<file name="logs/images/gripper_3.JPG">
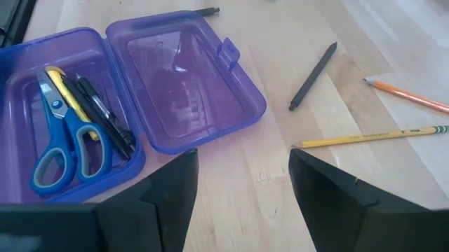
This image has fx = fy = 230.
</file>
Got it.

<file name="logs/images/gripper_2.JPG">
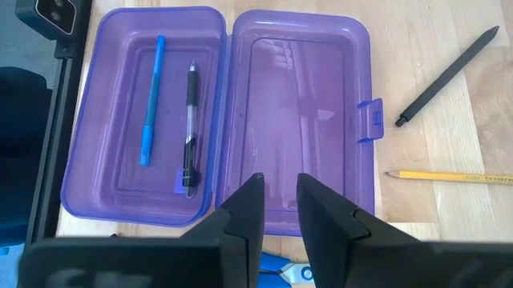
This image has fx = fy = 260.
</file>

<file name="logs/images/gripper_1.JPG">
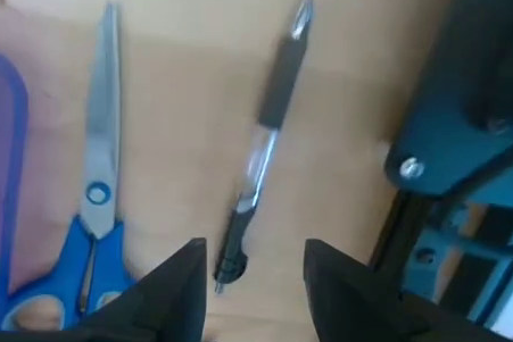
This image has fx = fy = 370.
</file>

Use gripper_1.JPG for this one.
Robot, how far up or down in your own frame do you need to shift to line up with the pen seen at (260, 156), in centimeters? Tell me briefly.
Around 1.1 cm up, I think.
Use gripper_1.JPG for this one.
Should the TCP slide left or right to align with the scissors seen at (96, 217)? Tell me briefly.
From what I can see, left.
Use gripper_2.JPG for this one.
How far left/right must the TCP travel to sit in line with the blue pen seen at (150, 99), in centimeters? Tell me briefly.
My estimate is 12.5 cm left.
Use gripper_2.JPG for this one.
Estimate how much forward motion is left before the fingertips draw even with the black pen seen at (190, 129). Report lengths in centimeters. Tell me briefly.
15.9 cm forward.
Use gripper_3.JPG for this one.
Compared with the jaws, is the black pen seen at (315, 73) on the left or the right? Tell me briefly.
Right for the black pen seen at (315, 73).
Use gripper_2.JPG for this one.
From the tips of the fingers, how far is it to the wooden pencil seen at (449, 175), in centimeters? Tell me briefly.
My estimate: 20.8 cm.
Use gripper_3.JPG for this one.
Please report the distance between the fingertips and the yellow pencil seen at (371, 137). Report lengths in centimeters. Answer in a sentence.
The fingertips are 21.8 cm from the yellow pencil seen at (371, 137).
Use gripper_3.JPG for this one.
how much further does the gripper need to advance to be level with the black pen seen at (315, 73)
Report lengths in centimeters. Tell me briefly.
About 21.6 cm.
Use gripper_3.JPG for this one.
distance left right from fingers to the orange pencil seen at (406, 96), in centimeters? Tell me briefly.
My estimate is 22.5 cm right.
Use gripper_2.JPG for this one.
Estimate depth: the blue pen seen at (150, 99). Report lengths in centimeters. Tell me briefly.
It's about 28.0 cm away.
